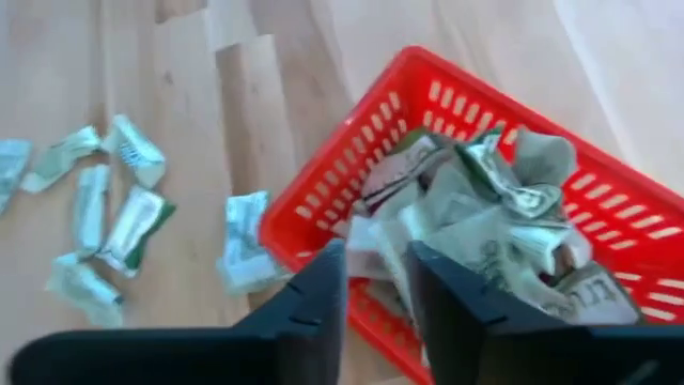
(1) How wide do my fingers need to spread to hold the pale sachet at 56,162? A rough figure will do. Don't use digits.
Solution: twenty millimetres
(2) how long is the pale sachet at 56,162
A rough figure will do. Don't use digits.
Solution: sixty-four millimetres
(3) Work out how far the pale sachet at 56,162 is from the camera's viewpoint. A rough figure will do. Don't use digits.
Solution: two hundred forty-two millimetres
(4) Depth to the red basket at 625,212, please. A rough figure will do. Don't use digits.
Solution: one hundred forty-six millimetres
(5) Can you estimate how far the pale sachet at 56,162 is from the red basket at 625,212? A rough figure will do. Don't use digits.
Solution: three hundred thirty-nine millimetres
